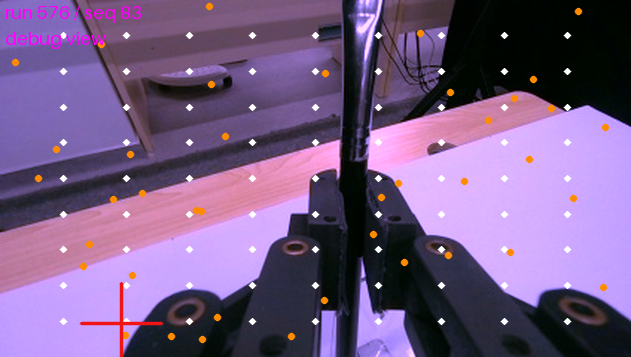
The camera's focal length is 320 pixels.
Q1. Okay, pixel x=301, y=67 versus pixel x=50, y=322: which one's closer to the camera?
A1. Pixel x=50, y=322.

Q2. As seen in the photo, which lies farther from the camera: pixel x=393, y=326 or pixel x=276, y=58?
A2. Pixel x=276, y=58.

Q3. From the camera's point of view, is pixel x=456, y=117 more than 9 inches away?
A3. Yes.

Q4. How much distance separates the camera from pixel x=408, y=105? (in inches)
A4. 67.0 inches.

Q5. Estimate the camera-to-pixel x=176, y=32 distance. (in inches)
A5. 44.4 inches.

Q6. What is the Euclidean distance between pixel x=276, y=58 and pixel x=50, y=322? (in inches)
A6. 79.4 inches.

